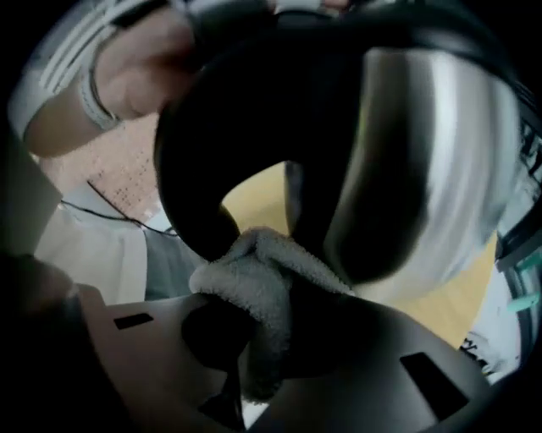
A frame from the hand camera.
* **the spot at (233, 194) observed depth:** 381 mm.
